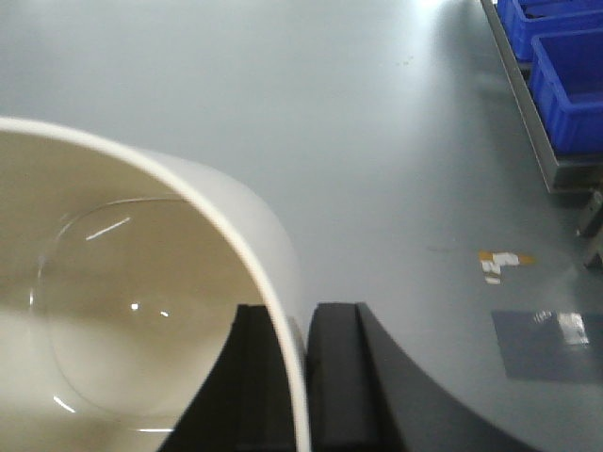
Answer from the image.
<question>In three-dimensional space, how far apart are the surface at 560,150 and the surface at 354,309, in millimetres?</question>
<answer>1206 mm</answer>
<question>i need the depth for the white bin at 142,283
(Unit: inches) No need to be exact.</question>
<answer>7 in</answer>
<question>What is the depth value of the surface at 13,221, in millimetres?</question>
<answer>148 mm</answer>
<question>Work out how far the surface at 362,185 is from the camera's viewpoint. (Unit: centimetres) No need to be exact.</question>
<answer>153 cm</answer>
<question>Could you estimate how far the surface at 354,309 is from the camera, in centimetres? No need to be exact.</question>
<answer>11 cm</answer>
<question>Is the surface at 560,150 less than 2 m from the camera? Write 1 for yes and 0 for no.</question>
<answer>1</answer>
